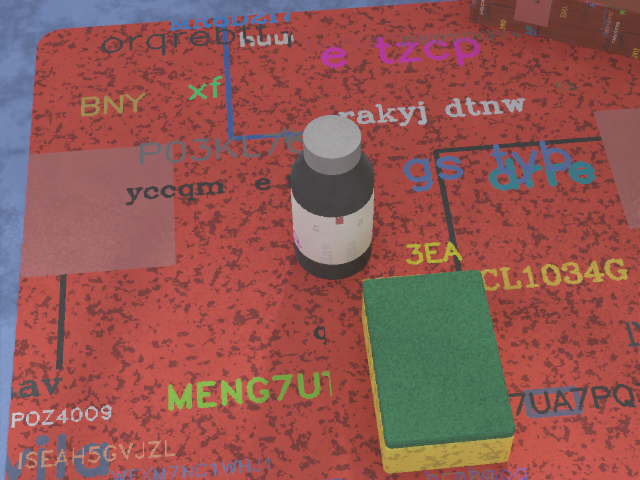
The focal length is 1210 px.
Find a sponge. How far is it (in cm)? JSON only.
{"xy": [435, 372], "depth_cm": 61.1}
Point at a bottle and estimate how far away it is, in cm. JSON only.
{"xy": [332, 200], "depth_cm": 63.3}
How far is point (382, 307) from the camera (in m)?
0.636
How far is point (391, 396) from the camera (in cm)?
60.3
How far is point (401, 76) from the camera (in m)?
0.784
